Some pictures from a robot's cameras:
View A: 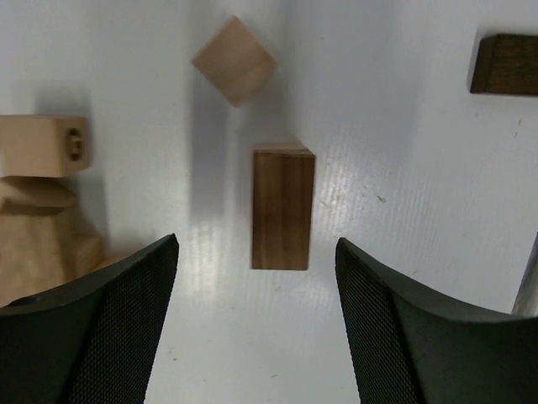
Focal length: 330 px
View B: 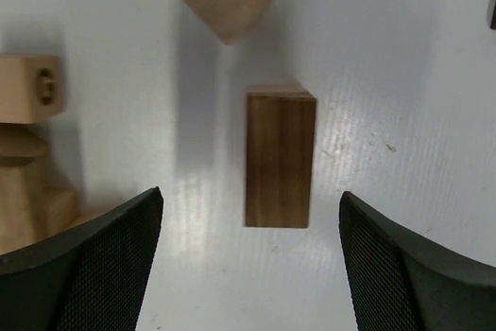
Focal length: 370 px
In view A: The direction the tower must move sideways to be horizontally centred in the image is right.
